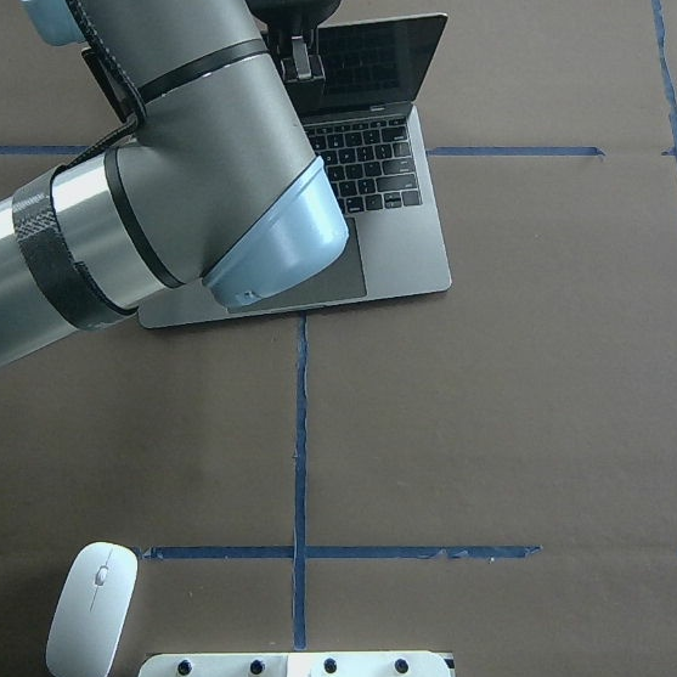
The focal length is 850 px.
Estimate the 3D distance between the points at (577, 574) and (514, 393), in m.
0.167
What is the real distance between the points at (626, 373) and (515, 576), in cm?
21.9
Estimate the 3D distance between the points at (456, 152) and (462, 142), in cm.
1.3
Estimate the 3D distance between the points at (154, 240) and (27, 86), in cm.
61.5
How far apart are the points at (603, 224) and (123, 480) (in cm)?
53.4
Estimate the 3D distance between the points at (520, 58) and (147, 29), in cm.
65.2
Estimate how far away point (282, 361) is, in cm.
81.8
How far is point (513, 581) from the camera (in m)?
0.750
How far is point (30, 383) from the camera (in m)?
0.810
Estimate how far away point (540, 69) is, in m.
0.936
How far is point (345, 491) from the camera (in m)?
0.773
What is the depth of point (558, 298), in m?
0.844
